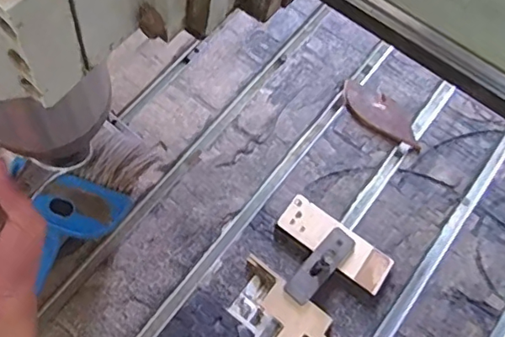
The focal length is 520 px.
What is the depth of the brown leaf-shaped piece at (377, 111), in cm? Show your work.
Edges: (343, 101), (419, 144)
Actual size ≈ 11.4 cm
Size in the image = √((419 − 343)² + (144 − 101)²) = 87 px
Distance from the camera = focal length × actual size / size in the image = 520 × 11.4 / 87 = 68.1 cm
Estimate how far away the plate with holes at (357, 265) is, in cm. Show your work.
Edges: (285, 209), (385, 280)
Actual size ≈ 14.4 cm
Size in the image = √((385 − 285)² + (280 − 209)²) = 123 px
Distance from the camera = focal length × actual size / size in the image = 520 × 14.4 / 123 = 60.9 cm
